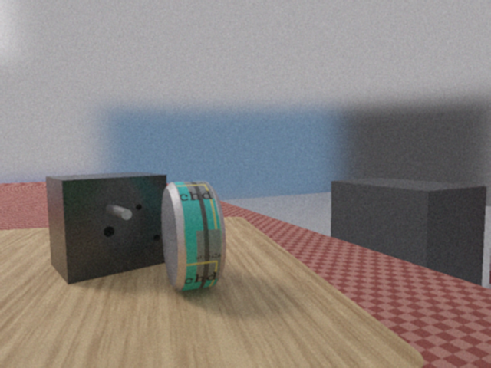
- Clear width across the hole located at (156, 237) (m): 0.007
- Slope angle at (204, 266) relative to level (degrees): 70
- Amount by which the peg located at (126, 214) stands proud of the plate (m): 0.040
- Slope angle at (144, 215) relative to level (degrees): 90
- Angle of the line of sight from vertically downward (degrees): 85
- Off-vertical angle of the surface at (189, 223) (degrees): 22
